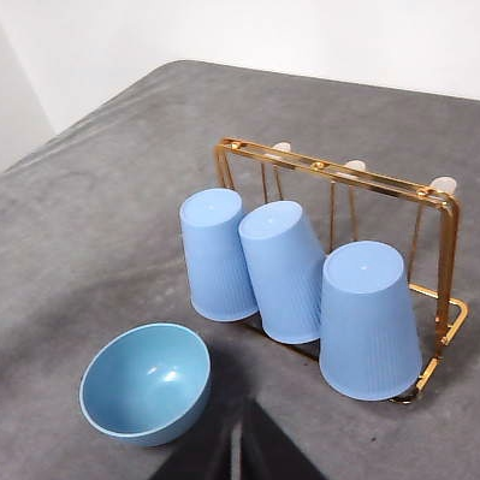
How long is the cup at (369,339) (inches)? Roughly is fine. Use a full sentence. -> The longest measurement of the cup at (369,339) is around 5 inches.
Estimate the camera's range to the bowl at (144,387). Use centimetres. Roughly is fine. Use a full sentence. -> Relative to the camera, the bowl at (144,387) sits at a depth of 53 centimetres.
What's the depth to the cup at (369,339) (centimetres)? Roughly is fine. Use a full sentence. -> Looking through the camera, the cup at (369,339) is about 39 centimetres away.
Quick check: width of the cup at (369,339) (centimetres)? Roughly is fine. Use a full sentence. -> In reality, the cup at (369,339) is 7 centimetres wide.
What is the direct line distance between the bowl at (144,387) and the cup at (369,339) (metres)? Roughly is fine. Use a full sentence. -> The cup at (369,339) lies at a distance from the bowl at (144,387) of about 0.24 metres.
